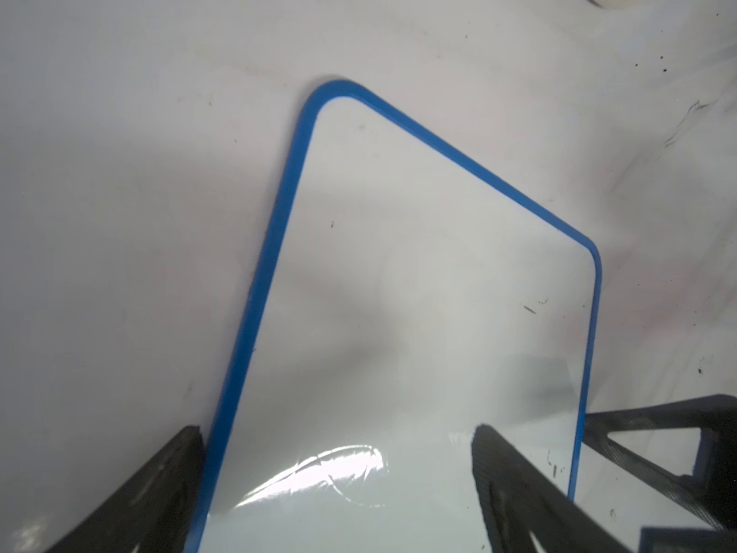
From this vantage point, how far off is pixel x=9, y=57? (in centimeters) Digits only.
6.7
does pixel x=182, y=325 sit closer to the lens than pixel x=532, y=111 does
Yes.
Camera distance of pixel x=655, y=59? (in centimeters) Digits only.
26.7
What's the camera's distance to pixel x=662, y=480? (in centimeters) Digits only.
19.0
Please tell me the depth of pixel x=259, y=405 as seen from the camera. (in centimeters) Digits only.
10.0
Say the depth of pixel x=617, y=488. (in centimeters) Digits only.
23.2
